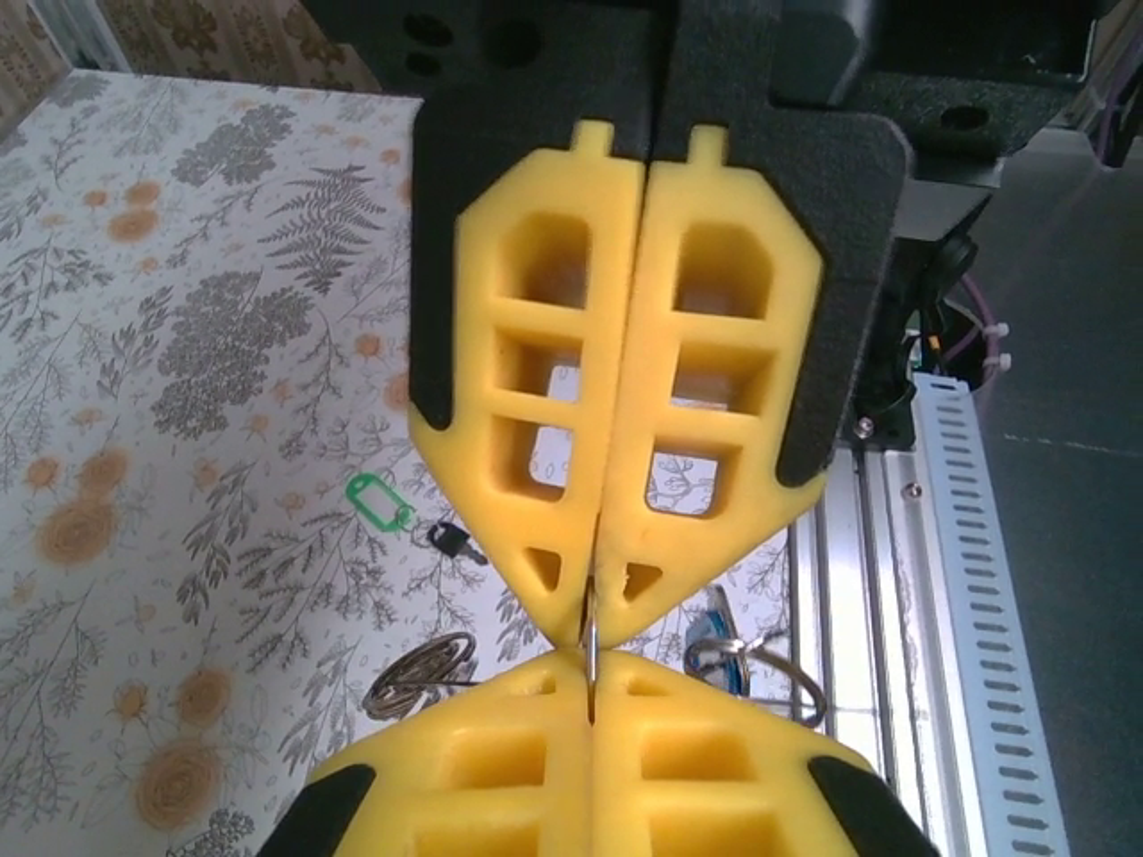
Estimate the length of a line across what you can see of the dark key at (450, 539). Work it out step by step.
Actual size ≈ 4.1 cm
Opposite edges: (431, 527), (486, 563)
Size in pixels = √((486 − 431)² + (563 − 527)²) = 66 px
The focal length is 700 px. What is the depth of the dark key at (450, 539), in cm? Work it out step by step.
Distance from the camera = focal length × actual size / size in pixels = 700 × 4.1 / 66 = 43.5 cm
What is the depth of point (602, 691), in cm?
7.7
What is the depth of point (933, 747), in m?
0.361
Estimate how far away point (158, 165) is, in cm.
61.7
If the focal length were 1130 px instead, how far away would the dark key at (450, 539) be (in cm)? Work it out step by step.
Distance from the camera = focal length × actual size / size in pixels = 1130 × 4.1 / 66 = 70.2 cm
